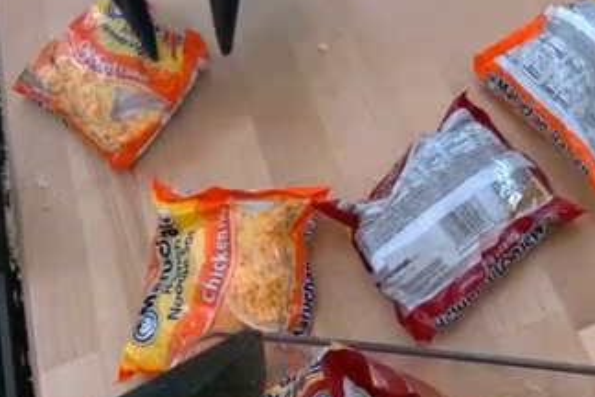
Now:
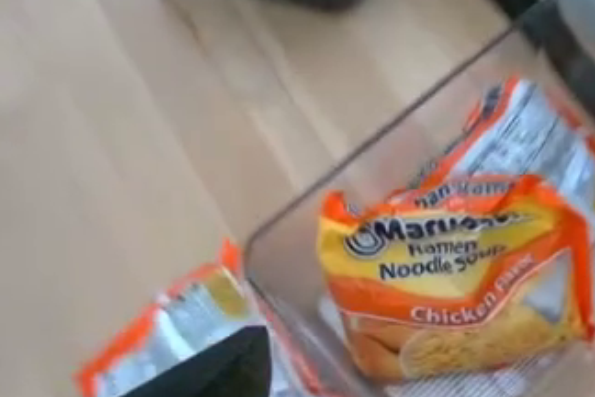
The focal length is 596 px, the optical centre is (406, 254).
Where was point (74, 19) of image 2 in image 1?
out of view
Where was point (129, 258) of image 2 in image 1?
out of view
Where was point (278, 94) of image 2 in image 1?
out of view
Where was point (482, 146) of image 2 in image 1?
out of view
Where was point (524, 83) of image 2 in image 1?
out of view
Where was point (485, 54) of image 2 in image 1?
out of view
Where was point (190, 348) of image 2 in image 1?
[588, 26]
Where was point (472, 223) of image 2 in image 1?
out of view
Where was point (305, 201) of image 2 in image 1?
out of view
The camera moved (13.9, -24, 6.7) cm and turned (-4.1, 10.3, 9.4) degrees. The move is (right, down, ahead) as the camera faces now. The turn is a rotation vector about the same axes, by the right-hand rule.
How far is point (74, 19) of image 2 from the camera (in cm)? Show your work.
Same point in image 1: out of view, so can't triangulate
Depth ≈ 43.6 cm
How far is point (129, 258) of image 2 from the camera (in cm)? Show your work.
Same point in image 1: out of view, so can't triangulate
Depth ≈ 37.8 cm
